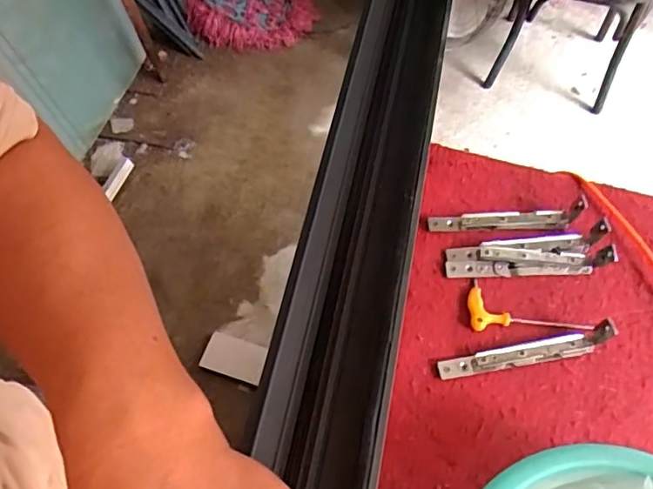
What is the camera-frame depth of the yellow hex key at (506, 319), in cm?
67.8
